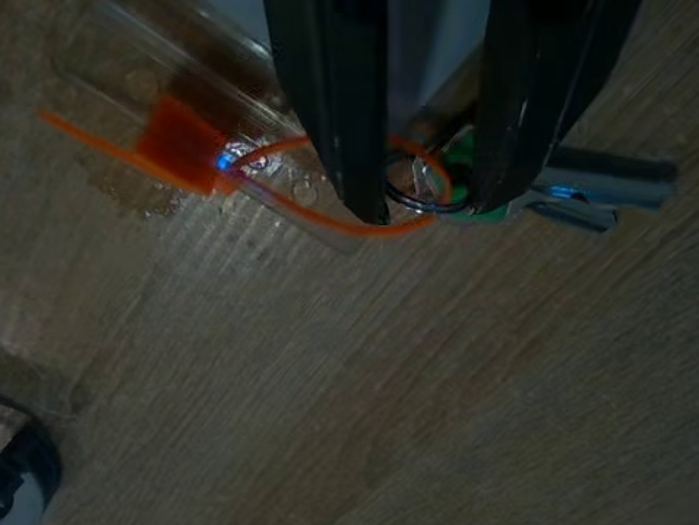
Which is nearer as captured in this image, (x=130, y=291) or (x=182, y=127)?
(x=182, y=127)

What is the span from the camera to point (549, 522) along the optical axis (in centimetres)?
20.3

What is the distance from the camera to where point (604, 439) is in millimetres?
176

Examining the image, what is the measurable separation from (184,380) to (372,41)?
128 millimetres

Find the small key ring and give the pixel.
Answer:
[416,184]

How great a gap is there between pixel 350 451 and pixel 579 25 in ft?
0.496

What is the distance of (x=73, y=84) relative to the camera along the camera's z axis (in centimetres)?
12.3

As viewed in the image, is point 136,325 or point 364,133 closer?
point 364,133

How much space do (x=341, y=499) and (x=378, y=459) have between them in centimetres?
2.6

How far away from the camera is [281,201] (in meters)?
0.136

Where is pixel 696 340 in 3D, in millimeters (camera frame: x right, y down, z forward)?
(95, 21, 152)

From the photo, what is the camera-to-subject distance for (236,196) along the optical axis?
0.136 meters

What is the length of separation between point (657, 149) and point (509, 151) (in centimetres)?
5.8

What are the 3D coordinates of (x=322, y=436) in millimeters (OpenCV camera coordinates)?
(-8, 55, 182)

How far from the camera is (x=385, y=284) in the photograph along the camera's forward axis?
0.485ft

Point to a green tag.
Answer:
[492,215]

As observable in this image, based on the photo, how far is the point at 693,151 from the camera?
0.123 m

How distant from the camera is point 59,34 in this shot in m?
0.118

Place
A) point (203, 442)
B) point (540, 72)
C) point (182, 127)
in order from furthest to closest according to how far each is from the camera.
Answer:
point (203, 442)
point (182, 127)
point (540, 72)
